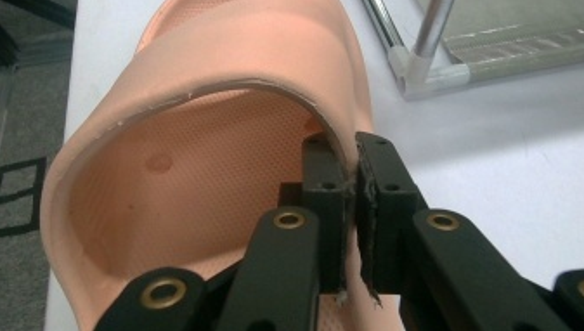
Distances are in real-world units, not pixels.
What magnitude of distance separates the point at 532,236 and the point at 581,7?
0.163 m

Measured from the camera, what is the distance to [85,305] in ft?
0.356

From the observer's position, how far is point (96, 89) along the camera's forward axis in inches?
8.21

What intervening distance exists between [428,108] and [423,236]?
134 mm

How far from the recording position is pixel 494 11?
0.220 meters

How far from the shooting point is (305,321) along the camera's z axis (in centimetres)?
5.2

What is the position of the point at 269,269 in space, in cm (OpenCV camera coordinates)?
(-0.4, 1.7, 6.3)

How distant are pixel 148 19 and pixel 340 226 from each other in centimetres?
20.5

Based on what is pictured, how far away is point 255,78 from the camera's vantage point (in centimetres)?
9.2

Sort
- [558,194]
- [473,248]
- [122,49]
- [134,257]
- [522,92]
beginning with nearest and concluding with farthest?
1. [473,248]
2. [134,257]
3. [558,194]
4. [522,92]
5. [122,49]

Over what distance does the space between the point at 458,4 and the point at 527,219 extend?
0.141 m

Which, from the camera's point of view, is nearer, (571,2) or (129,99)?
(129,99)

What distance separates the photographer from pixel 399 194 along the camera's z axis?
0.078 metres

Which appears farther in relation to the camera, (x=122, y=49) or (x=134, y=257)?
(x=122, y=49)

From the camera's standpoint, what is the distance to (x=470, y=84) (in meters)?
0.194

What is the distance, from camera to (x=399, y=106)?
0.619ft

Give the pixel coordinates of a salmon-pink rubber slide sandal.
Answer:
[212,139]

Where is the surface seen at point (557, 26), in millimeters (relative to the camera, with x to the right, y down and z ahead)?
(156, -82, 211)
